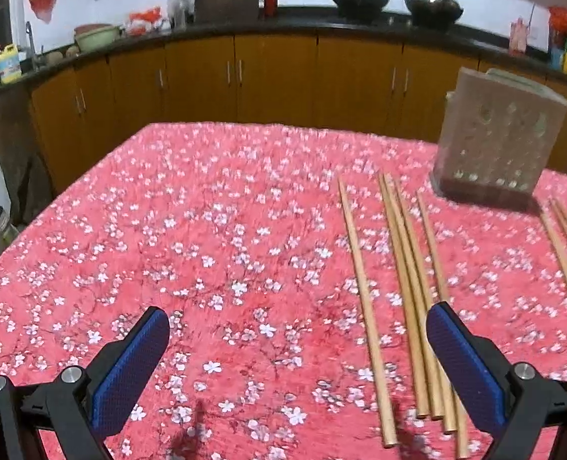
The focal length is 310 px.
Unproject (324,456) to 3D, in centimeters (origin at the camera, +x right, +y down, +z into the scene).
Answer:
(2.0, 11.8, 12.8)

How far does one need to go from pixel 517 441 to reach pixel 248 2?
6.658ft

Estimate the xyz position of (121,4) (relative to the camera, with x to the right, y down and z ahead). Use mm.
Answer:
(-1198, -1603, 1559)

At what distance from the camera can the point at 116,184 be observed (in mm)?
337

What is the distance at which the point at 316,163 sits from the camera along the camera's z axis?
362 millimetres

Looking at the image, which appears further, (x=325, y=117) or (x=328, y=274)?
(x=325, y=117)

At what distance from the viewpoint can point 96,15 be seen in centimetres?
160.6

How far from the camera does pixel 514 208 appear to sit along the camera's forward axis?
291mm

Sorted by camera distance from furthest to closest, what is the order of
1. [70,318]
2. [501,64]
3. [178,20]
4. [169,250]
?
[178,20]
[501,64]
[169,250]
[70,318]

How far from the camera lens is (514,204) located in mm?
290

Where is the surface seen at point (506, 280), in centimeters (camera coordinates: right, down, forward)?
(18.7, 4.5, 21.0)

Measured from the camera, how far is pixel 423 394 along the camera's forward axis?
149mm

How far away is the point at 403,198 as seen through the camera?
304mm

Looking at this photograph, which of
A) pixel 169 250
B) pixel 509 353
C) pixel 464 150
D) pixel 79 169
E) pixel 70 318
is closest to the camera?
pixel 509 353

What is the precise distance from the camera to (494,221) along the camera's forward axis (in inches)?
10.78

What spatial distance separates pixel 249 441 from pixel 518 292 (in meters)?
0.230

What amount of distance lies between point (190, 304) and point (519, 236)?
31.6cm

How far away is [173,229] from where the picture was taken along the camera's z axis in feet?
0.893

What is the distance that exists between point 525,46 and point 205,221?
213.8cm

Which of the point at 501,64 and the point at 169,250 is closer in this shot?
the point at 169,250

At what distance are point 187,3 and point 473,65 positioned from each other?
1.670m

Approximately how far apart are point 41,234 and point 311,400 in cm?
31.6

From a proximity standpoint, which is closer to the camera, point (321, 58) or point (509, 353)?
point (509, 353)
